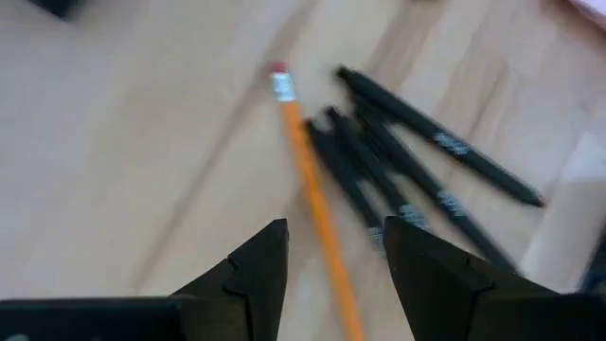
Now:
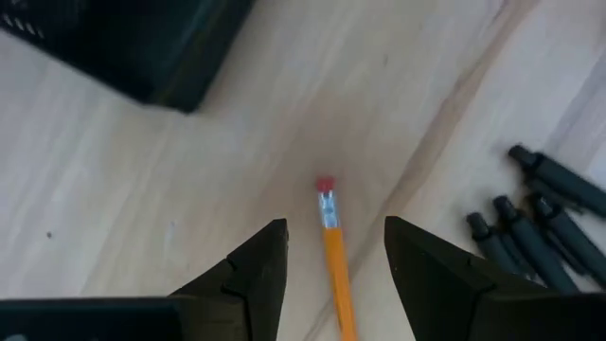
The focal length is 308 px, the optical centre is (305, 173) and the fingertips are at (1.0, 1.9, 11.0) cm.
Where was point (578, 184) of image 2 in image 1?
[388, 97]
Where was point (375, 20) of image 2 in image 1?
out of view
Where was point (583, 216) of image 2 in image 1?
[398, 127]
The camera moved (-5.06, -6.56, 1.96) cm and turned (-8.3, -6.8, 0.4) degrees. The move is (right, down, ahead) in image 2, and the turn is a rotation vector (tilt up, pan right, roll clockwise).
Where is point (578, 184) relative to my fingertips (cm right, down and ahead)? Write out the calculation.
In image 1: (388, 97)
Lens distortion: small
Corrected for the turn = (388, 97) rotated by (8.3, 6.8, -0.4) degrees = (433, 42)
Shift in x = 433 - 578 = -145 px
Pixels from centre = 433 - 305 = 128 px
Depth = (focal length * move right - pixels from centre * move ahead) / shift = (308 * (-5.06) - 128 * 1.96) / (-145) = (-1558.48 - 250.88) / (-145) = -1809.36 / (-145) = 12.5 cm
Right of the camera = (x - centre x) * depth / focal length = (578 - 305) * 12.5 / 308 = 11.1 cm
Down from the camera = (y - centre y) * depth / focal length = (184 - 173) * 12.5 / 308 = 0.4 cm
Offset = (right, down, depth) - fingertips = (11.1, 0.4, 12.5) - (1.0, 1.9, 11.0) = (10.1, -1.5, 1.5) cm
Between the fingers? no
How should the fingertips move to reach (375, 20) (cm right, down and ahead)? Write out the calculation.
In image 1: out of view, so can't triangulate
Estimated depth: about 11.5 cm
Right of the camera = (x - centre x) * depth / focal length = (375 - 305) * 11.5 / 308 = 2.6 cm
Down from the camera = (y - centre y) * depth / focal length = (20 - 173) * 11.5 / 308 = -5.7 cm
Offset = (right, down, depth) - fingertips = (2.6, -5.7, 11.5) - (1.0, 1.9, 11.0) = (1.6, -7.6, 0.5) cm
Between the fingers? no
